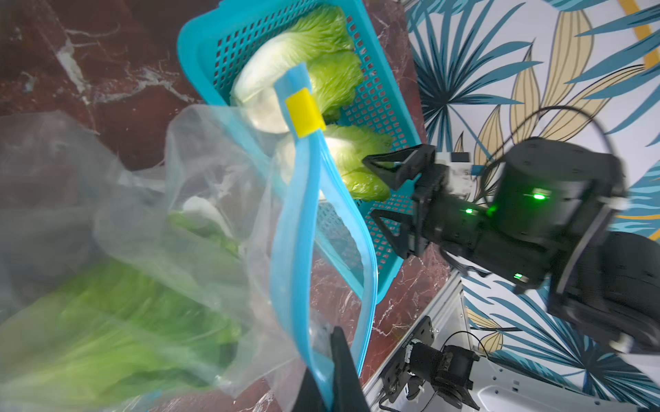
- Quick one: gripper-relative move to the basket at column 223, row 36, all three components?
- 97 millimeters left; 122 millimeters up; 193 millimeters forward
